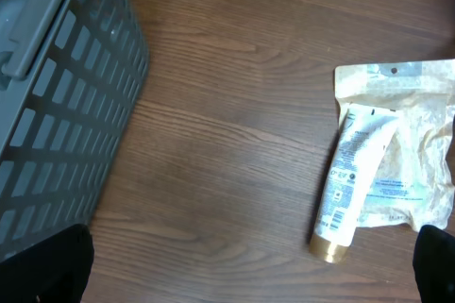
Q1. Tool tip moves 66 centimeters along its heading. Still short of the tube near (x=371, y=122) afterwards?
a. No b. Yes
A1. a. No

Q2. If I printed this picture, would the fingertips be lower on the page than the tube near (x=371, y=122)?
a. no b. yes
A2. b. yes

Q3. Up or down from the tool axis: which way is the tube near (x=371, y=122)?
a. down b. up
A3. a. down

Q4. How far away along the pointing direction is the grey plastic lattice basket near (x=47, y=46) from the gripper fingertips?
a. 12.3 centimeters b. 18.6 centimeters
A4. a. 12.3 centimeters

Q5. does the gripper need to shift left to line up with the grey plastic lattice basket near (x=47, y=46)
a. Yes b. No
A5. a. Yes

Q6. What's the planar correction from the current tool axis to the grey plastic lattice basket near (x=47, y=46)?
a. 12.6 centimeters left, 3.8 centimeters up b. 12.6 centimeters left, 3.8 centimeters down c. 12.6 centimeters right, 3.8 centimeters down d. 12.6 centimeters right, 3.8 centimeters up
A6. a. 12.6 centimeters left, 3.8 centimeters up

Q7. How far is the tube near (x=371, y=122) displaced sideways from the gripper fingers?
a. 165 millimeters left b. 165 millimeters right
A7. b. 165 millimeters right

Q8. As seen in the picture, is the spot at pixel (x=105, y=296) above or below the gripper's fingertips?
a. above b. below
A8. b. below

